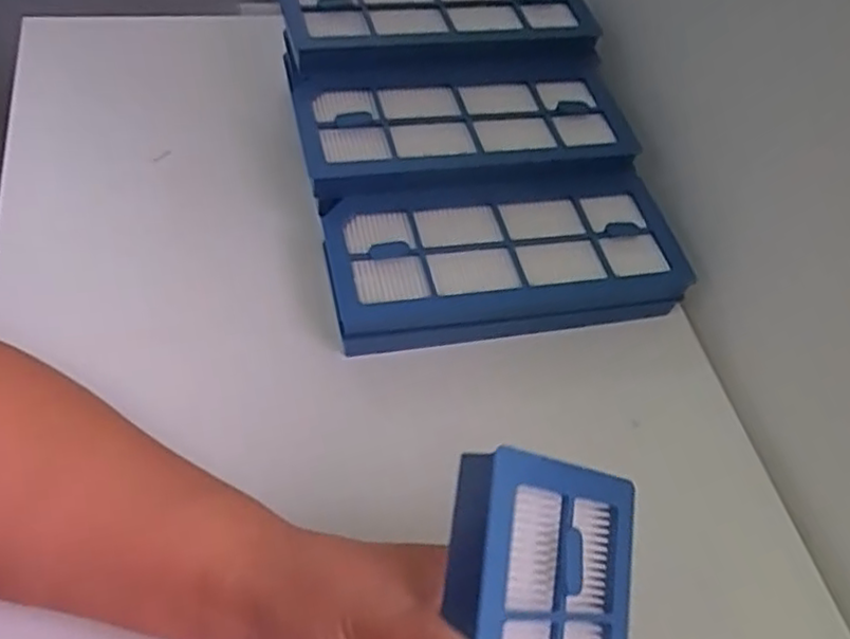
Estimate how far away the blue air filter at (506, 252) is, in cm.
41.4
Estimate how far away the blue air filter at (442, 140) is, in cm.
43.5
